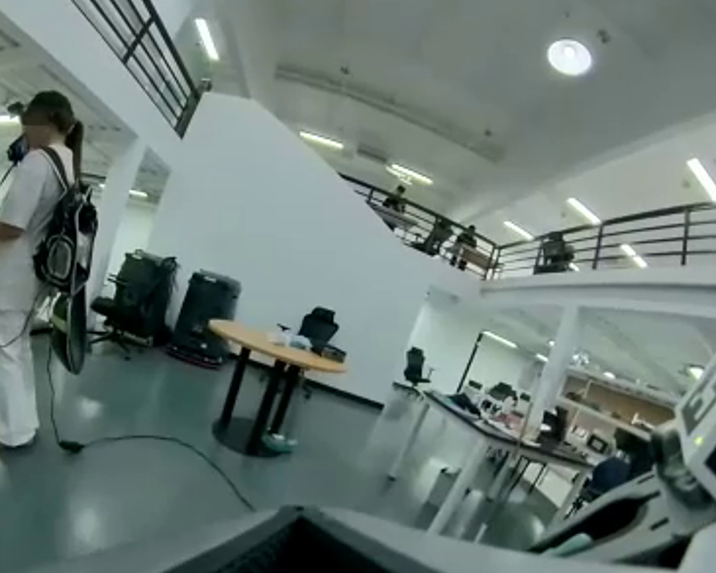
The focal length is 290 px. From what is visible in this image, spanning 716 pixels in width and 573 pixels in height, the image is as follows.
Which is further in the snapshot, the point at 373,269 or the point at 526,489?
the point at 373,269

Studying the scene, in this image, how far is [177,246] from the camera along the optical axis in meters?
3.48

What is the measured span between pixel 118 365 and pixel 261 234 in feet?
7.77

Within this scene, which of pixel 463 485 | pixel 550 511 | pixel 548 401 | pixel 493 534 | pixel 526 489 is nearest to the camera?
pixel 463 485

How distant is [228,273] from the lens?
362.7 centimetres

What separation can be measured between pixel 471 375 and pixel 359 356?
349.6cm

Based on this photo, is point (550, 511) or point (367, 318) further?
point (367, 318)

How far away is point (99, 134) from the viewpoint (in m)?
2.92

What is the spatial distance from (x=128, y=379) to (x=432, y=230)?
533.2 cm

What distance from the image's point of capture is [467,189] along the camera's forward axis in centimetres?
736.1

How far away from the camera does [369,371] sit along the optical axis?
406.3cm

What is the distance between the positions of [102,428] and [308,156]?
3858 mm

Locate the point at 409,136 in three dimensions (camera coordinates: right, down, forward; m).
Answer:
(1.134, -3.235, 6.416)

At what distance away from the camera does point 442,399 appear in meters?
1.88

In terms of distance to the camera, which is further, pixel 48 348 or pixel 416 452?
pixel 416 452

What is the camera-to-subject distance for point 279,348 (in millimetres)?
1623

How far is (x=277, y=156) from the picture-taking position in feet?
12.61

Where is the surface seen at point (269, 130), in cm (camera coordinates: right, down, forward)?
(-109.8, -214.1, 382.5)

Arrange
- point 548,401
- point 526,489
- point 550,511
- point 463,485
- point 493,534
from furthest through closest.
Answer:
point 548,401 → point 526,489 → point 550,511 → point 493,534 → point 463,485

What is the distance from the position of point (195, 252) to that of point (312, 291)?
163.0 cm

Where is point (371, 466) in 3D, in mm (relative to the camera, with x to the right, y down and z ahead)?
(148, 1375, 2029)

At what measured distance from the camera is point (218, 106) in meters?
3.66

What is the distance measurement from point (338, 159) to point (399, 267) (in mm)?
4396
